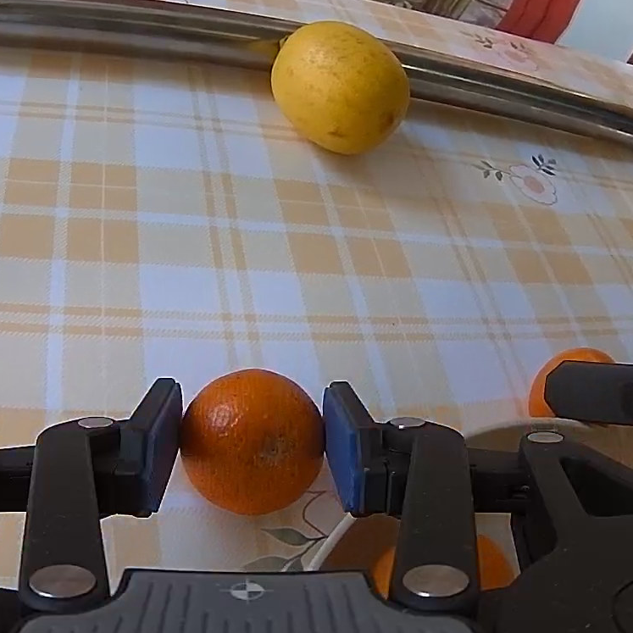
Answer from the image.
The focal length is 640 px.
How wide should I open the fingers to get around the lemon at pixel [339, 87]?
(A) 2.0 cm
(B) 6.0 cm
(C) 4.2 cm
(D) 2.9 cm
(B) 6.0 cm
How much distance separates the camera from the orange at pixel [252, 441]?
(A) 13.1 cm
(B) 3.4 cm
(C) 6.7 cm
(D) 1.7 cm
(A) 13.1 cm
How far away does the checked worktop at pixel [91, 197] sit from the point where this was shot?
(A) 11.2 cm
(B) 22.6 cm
(B) 22.6 cm
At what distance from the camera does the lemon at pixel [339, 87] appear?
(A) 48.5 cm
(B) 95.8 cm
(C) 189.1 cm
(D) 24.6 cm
(D) 24.6 cm
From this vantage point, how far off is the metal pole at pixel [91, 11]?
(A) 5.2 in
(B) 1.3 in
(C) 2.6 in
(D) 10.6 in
(D) 10.6 in
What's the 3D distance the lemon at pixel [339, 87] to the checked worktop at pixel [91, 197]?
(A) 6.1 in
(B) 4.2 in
(B) 4.2 in
